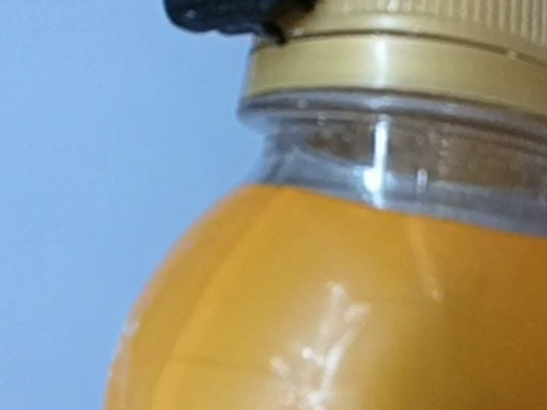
point (x=188, y=141) camera distance = 0.61 m
which nearer point (x=202, y=177) vs point (x=151, y=331) = point (x=151, y=331)
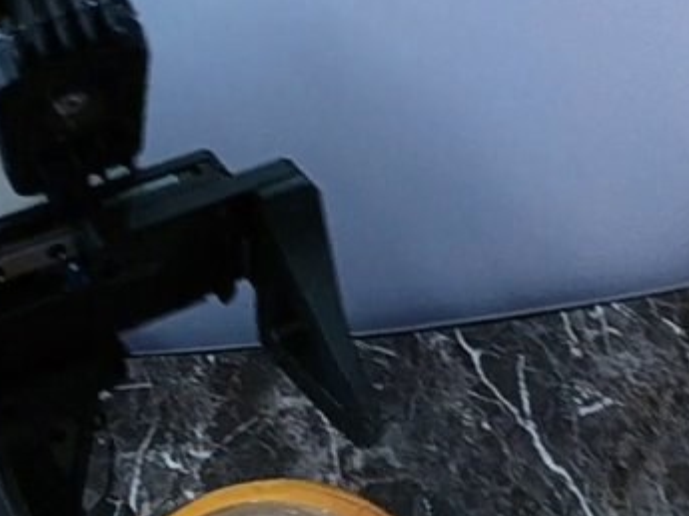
point (x=80, y=49) camera distance = 0.12 m
which nearer point (x=524, y=103) vs point (x=218, y=179) = point (x=218, y=179)
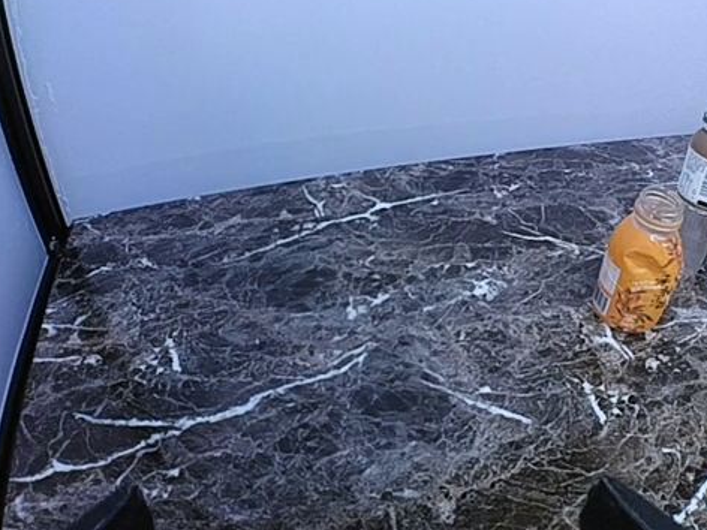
point (x=680, y=83) camera distance = 0.70 m
which nearer point (x=86, y=168) vs point (x=622, y=479) = point (x=622, y=479)
